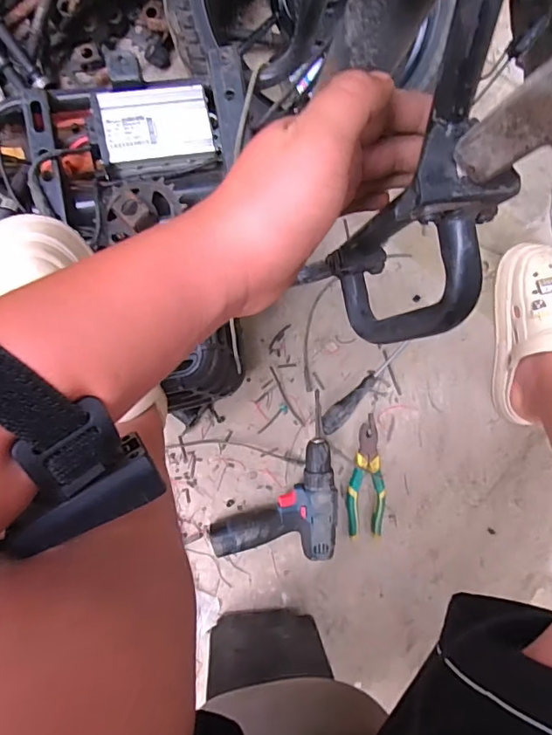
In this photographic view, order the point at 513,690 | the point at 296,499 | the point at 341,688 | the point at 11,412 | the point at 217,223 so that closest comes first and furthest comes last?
the point at 11,412 → the point at 217,223 → the point at 513,690 → the point at 341,688 → the point at 296,499

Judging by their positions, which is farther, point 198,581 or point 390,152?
point 198,581

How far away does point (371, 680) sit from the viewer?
2.588ft

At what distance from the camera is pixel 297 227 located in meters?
0.20

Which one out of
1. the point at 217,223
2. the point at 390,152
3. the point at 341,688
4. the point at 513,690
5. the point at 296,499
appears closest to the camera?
the point at 217,223

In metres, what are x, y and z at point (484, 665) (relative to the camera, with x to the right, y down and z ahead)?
(0.157, 0.225, 0.368)

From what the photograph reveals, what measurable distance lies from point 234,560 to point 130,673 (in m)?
0.64

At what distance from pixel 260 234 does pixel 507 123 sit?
4.13 inches

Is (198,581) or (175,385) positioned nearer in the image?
(175,385)

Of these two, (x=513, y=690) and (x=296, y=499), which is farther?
(x=296, y=499)

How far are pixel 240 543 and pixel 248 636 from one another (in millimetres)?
131

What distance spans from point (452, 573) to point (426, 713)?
0.48m

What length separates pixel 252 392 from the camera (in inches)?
29.82

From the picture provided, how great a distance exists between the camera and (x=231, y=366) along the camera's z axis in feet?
1.99

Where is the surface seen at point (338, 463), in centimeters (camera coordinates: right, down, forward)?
(9.9, 15.3, 77.4)

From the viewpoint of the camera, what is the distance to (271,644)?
68.5 cm

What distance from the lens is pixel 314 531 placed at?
2.408 feet

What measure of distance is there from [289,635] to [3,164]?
2.229ft

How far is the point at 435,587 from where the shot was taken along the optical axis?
798 mm

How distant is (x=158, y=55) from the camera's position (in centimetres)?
70.9

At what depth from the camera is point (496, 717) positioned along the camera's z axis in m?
0.34

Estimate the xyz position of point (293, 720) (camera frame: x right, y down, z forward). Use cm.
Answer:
(1.6, 31.7, 43.8)

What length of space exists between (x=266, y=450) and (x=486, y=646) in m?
0.43
